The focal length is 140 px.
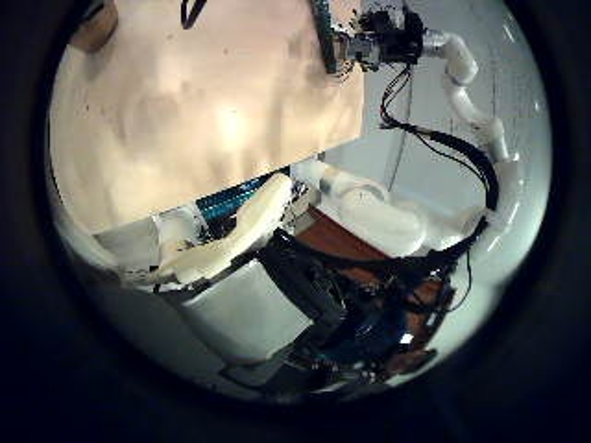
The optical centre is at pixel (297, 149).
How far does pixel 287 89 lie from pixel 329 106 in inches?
7.52

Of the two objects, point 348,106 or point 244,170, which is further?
point 348,106

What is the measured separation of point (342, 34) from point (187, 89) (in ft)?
1.165

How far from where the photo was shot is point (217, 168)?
11.43 inches

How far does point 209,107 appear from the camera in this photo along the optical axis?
0.809 feet

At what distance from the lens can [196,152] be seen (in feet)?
0.827

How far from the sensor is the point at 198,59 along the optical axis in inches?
7.94

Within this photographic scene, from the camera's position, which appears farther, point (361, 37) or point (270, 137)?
point (270, 137)

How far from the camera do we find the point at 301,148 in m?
0.450

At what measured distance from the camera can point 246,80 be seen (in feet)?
0.914

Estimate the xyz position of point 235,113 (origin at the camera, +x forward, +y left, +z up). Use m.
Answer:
(0.286, 0.136, 0.079)

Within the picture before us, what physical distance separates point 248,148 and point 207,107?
0.435 ft

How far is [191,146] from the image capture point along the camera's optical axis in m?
0.242

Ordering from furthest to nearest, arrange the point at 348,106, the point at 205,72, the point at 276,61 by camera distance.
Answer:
the point at 348,106
the point at 276,61
the point at 205,72

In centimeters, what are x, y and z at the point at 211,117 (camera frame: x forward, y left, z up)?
(25.5, 17.7, 6.7)

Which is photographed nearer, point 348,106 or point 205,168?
point 205,168

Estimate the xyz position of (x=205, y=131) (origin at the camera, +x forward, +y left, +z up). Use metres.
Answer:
(0.255, 0.189, 0.036)

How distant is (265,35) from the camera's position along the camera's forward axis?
267 mm

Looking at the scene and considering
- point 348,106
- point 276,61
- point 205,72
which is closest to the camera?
point 205,72

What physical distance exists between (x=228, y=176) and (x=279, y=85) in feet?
0.849

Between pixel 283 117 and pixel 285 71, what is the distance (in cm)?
12.2

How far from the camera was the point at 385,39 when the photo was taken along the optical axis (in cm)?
25.1

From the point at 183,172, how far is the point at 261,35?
35.1cm
